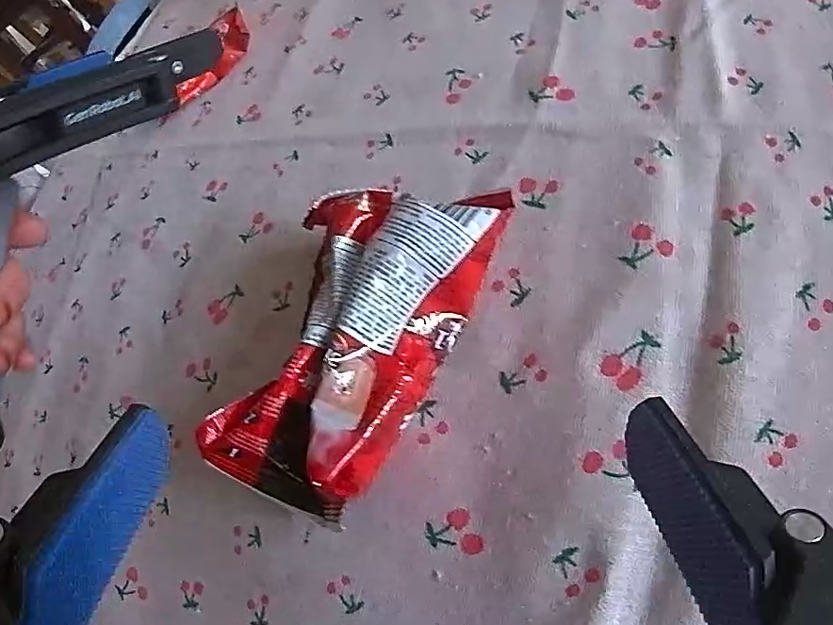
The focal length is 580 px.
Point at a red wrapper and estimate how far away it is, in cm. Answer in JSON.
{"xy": [400, 272], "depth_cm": 16.4}
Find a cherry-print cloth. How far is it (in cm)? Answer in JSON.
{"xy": [819, 171], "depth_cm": 14.6}
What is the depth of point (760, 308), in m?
0.14
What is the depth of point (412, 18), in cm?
26.4
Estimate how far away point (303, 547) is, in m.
0.16
